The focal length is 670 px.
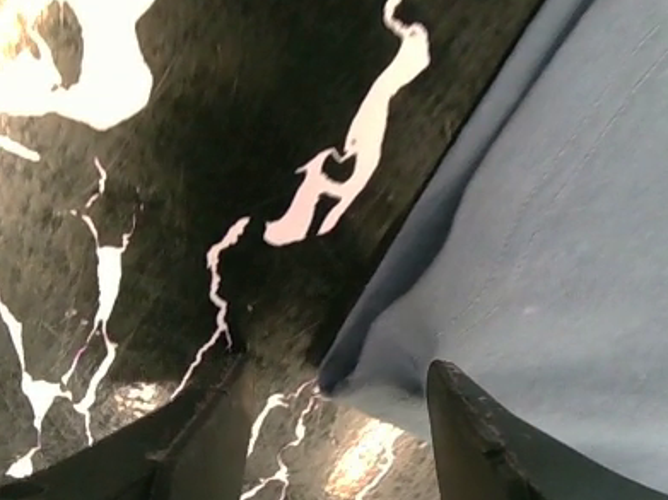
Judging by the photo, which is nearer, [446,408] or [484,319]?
[446,408]

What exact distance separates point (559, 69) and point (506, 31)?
0.050ft

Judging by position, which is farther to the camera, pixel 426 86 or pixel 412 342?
pixel 412 342

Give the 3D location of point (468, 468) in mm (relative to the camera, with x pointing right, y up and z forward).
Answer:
(21, -35, 103)

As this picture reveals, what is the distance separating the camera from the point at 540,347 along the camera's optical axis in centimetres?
16.9

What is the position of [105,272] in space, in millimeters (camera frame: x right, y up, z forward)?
(-47, -5, 138)

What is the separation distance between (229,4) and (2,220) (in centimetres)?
6.0

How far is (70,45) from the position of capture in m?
0.12

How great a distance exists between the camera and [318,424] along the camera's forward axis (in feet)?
0.53

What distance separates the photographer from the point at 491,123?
0.471 ft

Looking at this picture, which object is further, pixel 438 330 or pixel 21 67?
pixel 438 330

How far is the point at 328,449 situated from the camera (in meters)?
0.16

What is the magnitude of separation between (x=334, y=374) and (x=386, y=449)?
2.7 cm

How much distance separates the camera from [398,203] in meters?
0.14

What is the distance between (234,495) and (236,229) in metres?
0.05

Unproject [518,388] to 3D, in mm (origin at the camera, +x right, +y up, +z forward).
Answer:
(49, -37, 173)

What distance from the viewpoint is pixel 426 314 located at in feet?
0.52

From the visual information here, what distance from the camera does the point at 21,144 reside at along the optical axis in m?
0.13

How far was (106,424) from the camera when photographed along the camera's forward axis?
14.9 centimetres

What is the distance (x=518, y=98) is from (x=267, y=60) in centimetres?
5.4

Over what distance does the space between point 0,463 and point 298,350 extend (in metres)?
0.07
